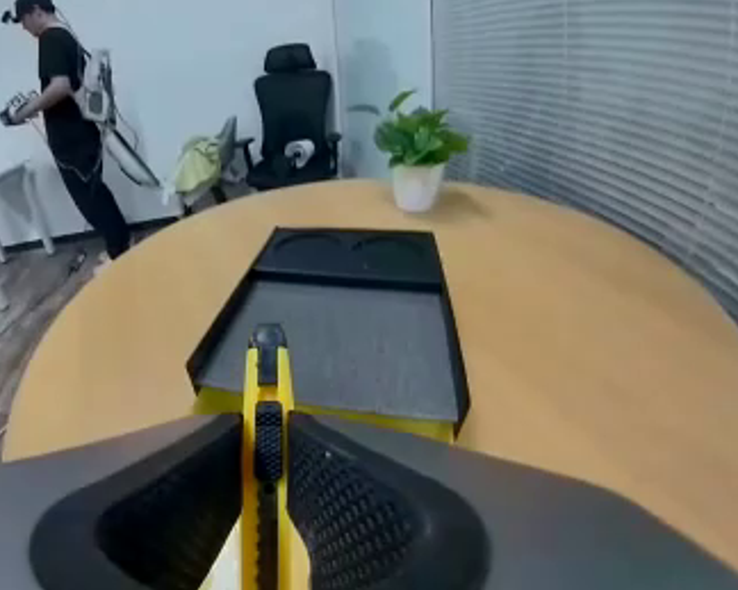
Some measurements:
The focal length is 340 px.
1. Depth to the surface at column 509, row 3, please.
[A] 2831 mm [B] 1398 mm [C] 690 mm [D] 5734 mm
C
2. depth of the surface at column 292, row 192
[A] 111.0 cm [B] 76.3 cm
B
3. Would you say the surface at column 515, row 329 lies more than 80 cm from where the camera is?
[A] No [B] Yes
A
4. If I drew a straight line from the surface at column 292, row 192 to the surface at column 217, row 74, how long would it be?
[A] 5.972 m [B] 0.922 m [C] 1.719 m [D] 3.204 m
C
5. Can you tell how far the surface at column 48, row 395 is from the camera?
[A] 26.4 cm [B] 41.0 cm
A
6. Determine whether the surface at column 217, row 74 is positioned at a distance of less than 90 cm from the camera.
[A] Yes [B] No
B
